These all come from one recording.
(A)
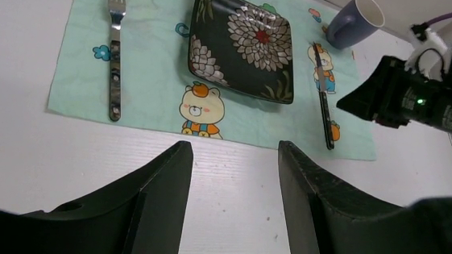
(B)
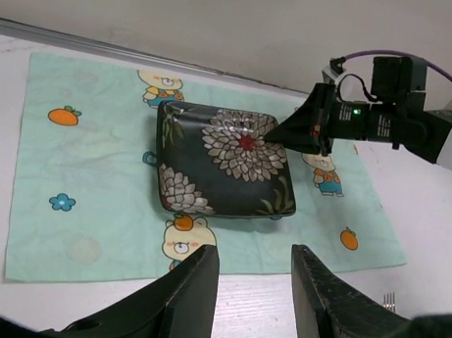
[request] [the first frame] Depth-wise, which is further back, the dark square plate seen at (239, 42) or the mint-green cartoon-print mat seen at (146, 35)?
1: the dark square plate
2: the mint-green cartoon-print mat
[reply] 1
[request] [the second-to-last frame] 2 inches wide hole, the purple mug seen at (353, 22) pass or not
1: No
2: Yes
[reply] 1
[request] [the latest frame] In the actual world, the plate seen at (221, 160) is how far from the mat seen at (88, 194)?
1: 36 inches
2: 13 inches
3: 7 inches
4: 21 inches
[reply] 3
